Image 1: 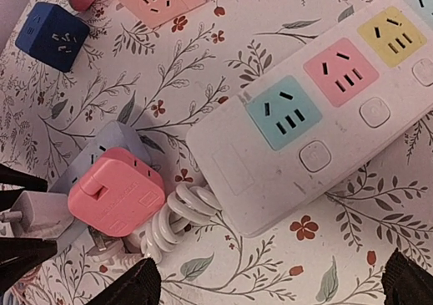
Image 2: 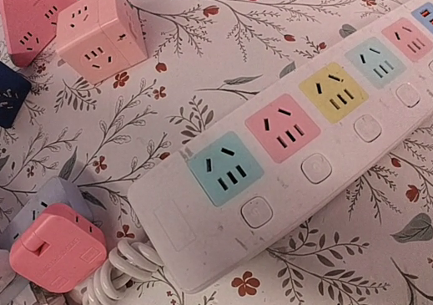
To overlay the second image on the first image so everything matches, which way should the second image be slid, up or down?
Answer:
up
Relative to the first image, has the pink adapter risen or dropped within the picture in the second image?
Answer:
dropped
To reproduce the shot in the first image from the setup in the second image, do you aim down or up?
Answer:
down
